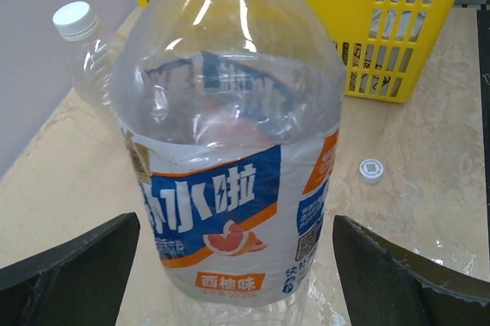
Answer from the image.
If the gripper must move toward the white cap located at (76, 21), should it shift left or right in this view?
left
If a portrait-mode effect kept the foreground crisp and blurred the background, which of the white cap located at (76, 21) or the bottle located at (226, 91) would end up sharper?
the bottle
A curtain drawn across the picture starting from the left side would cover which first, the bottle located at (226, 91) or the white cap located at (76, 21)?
the white cap
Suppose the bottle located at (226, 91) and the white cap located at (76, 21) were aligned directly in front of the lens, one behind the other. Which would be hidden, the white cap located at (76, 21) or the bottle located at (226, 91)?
the white cap
